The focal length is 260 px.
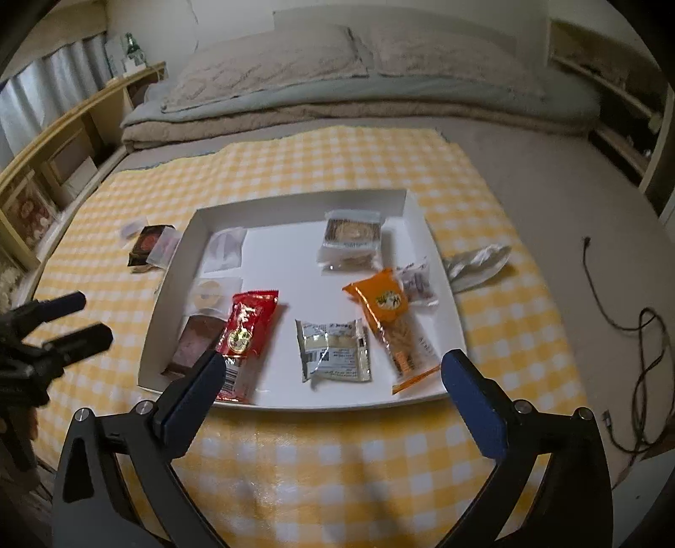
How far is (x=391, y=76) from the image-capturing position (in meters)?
0.590

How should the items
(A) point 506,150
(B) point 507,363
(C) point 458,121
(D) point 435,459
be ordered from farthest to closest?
1. (C) point 458,121
2. (A) point 506,150
3. (B) point 507,363
4. (D) point 435,459

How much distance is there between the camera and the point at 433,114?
2.056ft

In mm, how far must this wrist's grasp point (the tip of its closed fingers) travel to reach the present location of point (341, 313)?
148

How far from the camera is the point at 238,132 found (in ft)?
2.167

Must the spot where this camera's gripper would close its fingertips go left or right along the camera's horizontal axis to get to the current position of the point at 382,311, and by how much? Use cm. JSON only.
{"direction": "right", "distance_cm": 4.6}

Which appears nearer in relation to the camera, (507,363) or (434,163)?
(507,363)

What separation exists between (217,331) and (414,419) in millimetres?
221

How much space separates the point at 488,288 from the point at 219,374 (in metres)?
0.298

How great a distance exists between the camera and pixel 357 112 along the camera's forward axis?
0.641 metres

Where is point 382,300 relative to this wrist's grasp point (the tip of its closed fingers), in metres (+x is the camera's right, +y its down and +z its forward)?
(0.047, -0.012, 0.124)

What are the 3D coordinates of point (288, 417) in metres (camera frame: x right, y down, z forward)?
(-0.040, 0.128, 0.210)

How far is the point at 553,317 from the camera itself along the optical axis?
24.1 centimetres

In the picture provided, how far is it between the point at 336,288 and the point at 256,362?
12.0 centimetres

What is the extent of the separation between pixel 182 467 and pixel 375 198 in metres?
0.401

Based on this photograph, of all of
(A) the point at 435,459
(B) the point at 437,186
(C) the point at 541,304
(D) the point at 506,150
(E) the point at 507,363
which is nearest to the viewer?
(A) the point at 435,459

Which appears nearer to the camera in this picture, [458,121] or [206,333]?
[206,333]

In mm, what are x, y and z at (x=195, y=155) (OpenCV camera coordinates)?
(-372, -325, 578)

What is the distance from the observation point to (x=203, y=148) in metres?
0.617

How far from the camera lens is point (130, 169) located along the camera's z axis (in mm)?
578

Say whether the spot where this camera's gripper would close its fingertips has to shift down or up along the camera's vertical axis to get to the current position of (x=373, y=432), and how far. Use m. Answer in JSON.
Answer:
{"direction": "down", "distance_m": 0.101}

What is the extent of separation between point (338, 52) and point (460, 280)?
808 millimetres

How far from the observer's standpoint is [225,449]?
0.623 ft

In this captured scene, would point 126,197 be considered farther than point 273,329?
Yes

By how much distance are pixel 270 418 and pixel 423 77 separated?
0.880 meters

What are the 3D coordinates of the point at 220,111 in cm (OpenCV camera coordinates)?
(-34.0, -49.8, 62.3)

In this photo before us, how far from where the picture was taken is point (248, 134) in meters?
0.644
